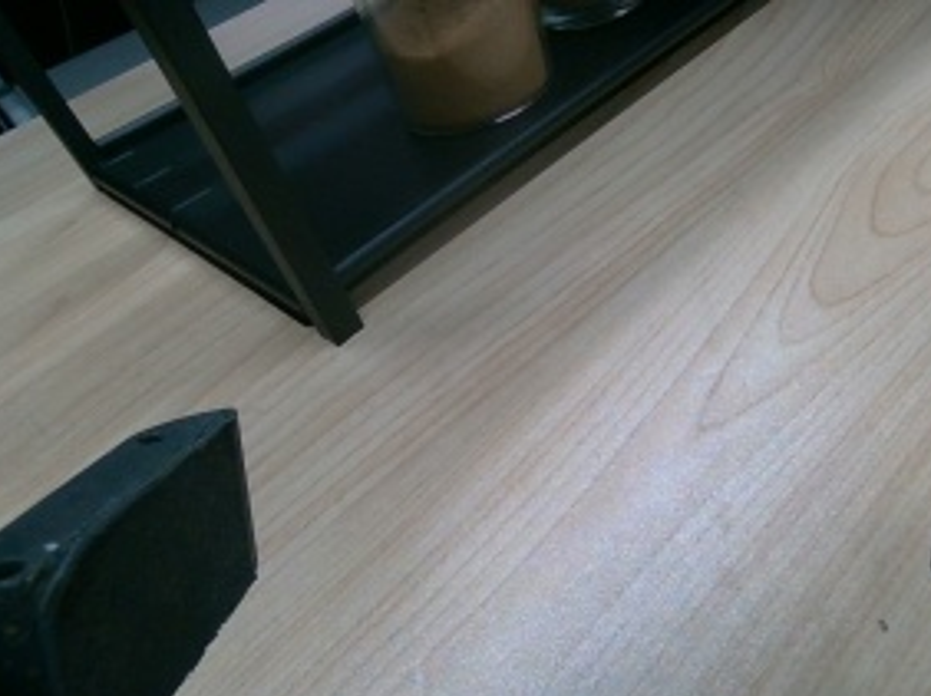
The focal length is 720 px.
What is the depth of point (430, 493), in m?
0.147
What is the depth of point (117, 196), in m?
0.272
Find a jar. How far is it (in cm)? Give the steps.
Pixel: (457, 44)
Edge pixels: (387, 67), (546, 67)
Apparent span = 546 - 387 = 159 px
Actual span ≈ 5.2 cm
Depth = focal length * actual span / apparent span = 720 * 5.2 / 159 = 23.5 cm
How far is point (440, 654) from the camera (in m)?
0.122
